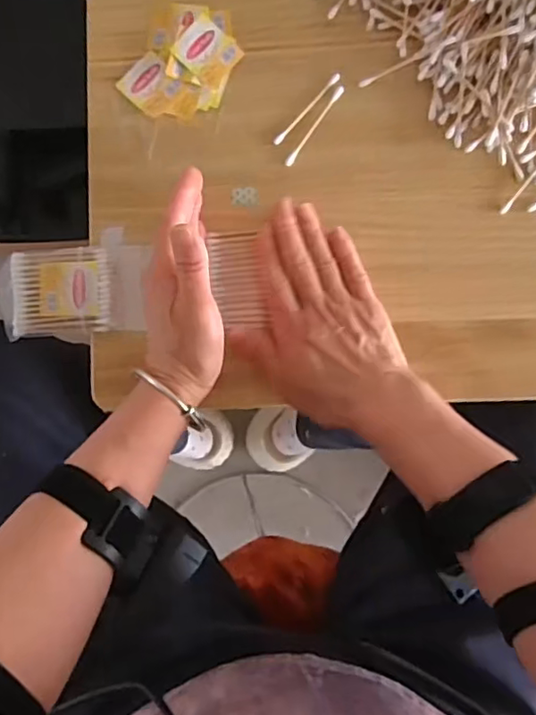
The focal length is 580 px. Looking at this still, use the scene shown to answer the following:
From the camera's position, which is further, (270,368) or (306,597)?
(306,597)

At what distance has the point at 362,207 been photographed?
0.470m

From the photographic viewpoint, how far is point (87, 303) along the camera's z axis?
0.430 meters

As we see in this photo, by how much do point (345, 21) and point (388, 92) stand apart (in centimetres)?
6.7

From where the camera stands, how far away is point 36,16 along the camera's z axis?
0.976 metres

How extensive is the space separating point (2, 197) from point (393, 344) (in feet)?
2.925

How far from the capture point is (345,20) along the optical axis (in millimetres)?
466

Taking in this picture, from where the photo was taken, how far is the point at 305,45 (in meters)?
0.465

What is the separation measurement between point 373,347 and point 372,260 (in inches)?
3.42

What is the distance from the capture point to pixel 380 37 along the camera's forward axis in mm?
464

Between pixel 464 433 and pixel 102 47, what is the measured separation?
39.8 cm

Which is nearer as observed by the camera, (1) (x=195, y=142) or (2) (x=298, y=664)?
(2) (x=298, y=664)

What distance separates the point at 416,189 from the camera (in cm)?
47.3

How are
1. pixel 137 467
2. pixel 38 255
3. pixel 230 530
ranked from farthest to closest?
pixel 230 530
pixel 38 255
pixel 137 467

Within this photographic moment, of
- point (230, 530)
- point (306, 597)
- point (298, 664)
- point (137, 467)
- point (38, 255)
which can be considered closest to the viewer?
point (137, 467)

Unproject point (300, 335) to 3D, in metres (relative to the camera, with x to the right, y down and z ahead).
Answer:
(0.022, -0.016, 0.418)

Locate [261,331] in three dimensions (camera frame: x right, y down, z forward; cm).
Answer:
(-0.6, -1.9, 42.9)

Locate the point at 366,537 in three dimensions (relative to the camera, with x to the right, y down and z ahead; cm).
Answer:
(8.0, 14.8, 49.7)

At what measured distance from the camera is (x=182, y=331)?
35.7 centimetres

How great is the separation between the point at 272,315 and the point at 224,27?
0.237 metres

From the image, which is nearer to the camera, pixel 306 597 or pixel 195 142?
pixel 195 142

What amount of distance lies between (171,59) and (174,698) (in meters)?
0.454

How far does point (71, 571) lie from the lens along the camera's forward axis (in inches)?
11.93
